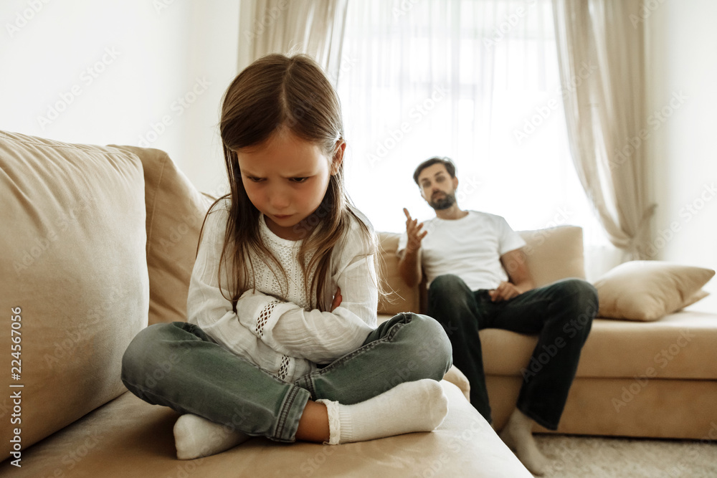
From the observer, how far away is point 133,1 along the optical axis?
225cm

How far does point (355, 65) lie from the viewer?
341 centimetres

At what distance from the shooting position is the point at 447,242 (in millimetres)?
2330

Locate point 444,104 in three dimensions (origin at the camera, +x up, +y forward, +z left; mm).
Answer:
(925, 3428, -593)

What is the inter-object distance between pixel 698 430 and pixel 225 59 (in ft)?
10.5

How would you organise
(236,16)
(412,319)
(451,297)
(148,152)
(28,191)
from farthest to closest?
(236,16) > (451,297) > (148,152) > (412,319) > (28,191)

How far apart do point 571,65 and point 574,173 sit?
2.38 ft

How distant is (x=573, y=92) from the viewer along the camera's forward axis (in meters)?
3.39

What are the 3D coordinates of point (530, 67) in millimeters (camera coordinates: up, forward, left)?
(1186, 3455, -1188)

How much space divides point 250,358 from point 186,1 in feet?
9.31

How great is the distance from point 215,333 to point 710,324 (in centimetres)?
180

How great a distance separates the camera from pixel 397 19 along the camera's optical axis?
341cm

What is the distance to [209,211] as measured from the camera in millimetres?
1049

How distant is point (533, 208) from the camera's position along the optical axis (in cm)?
342

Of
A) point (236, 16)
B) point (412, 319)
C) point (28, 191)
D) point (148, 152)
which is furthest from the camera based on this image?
point (236, 16)

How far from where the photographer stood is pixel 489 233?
235 cm

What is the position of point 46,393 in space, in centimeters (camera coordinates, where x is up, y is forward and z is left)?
(-22, 71, 44)

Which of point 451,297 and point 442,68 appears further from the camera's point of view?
point 442,68

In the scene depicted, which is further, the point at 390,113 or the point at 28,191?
the point at 390,113

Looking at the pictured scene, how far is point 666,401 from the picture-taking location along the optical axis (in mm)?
1778

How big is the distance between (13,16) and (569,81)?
3154mm

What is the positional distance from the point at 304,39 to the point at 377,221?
4.26 feet

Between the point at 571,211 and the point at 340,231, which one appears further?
the point at 571,211
